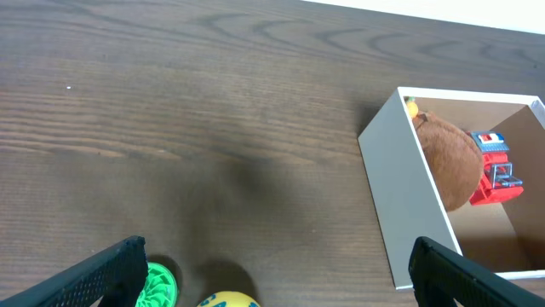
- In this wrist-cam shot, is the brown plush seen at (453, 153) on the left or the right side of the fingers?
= right
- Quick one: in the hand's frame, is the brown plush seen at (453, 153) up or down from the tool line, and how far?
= 4.9cm down.
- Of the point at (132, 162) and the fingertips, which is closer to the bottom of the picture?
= The fingertips.
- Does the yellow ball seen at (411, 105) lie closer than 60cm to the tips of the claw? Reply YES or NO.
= YES.
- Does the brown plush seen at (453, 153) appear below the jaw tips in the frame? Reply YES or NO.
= NO.
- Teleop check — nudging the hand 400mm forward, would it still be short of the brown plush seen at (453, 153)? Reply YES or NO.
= NO.
